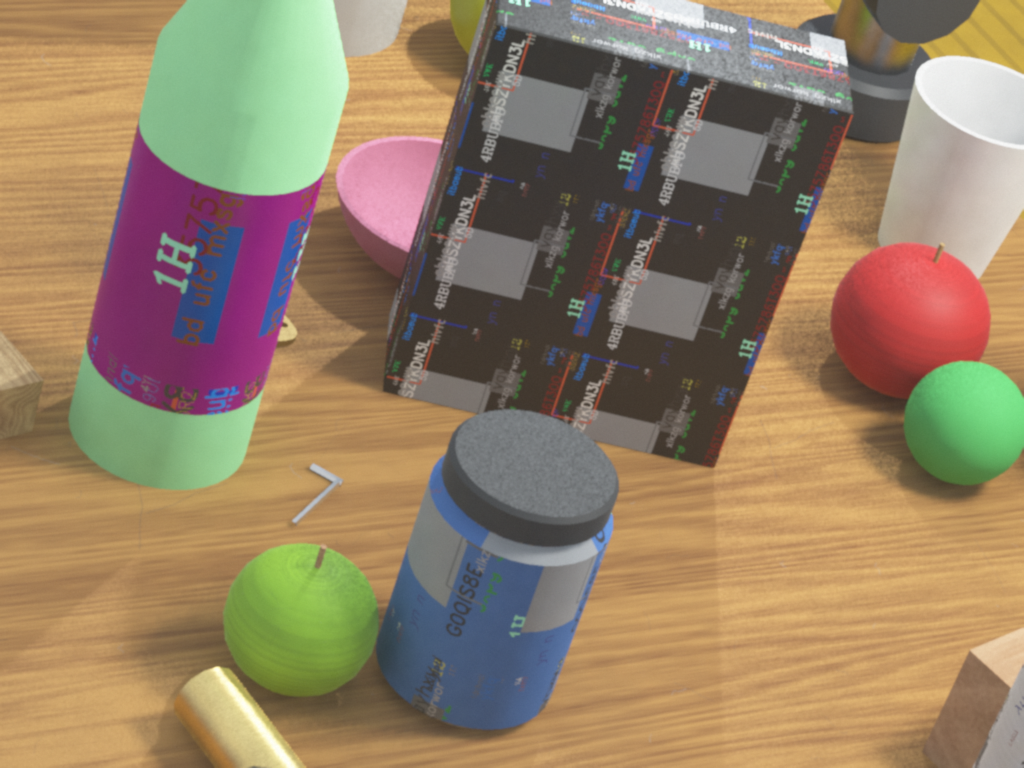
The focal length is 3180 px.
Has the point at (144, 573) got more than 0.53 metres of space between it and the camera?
Yes.
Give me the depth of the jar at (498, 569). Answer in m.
1.19 metres.
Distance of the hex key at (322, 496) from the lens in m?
1.33 metres.
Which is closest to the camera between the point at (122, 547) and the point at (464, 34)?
The point at (122, 547).
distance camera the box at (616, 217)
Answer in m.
1.35 metres.
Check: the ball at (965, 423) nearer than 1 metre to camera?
No.
